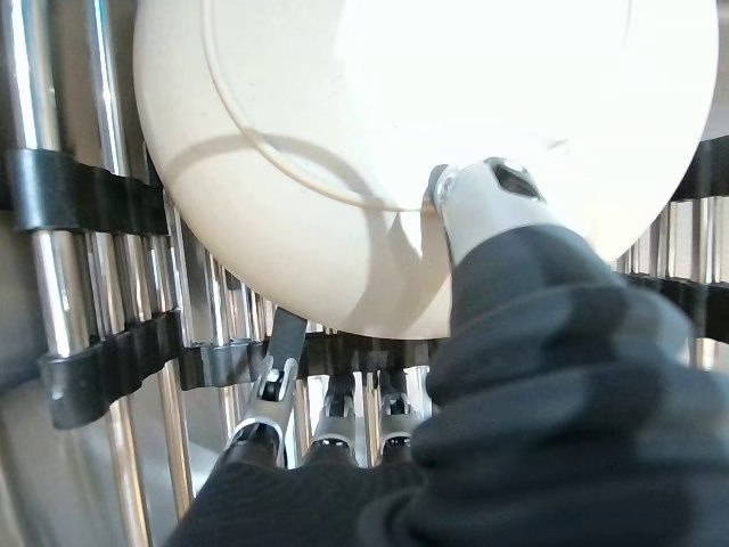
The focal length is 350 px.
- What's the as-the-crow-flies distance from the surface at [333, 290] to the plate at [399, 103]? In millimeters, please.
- 65 mm.
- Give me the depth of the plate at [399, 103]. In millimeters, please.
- 109 mm.
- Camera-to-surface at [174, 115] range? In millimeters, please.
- 113 mm.
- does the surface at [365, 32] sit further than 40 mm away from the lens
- Yes.
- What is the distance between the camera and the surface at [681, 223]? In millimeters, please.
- 136 mm.
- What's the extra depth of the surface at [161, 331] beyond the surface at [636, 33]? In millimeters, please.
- 31 mm.
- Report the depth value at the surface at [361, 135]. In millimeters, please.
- 109 mm.
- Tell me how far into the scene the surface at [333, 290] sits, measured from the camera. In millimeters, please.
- 128 mm.
